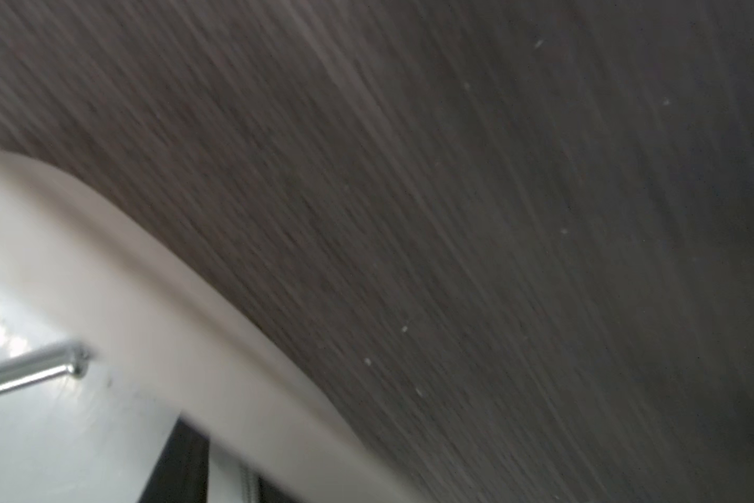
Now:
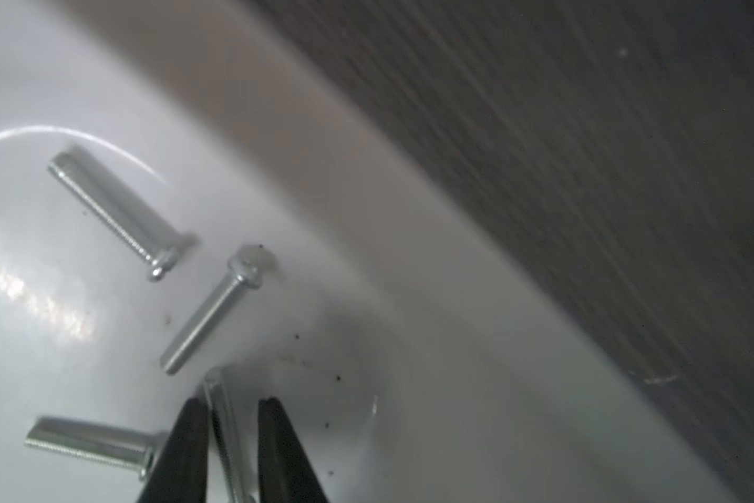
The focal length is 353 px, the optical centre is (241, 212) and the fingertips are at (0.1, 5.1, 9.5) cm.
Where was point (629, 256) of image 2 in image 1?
[560, 397]
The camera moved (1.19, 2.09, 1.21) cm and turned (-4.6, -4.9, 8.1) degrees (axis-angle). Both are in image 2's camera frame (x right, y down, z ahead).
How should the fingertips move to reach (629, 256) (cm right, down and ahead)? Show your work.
In image 1: (560, 397)
Lens distortion: small, but non-square pixels can throw off triangulation
Depth ≈ 10.3 cm
Right of the camera = (x - centre x) · depth / focal length = (629 - 241) · 10.3 / 353 = 11.3 cm
Down from the camera = (y - centre y) · depth / focal length = (256 - 212) · 10.3 / 353 = 1.3 cm
From the fingertips = (right, down, depth) - fingertips = (11.3, 1.3, 10.3) - (0.1, 5.1, 9.5) = (11.2, -3.8, 0.8) cm
Between the fingers? no
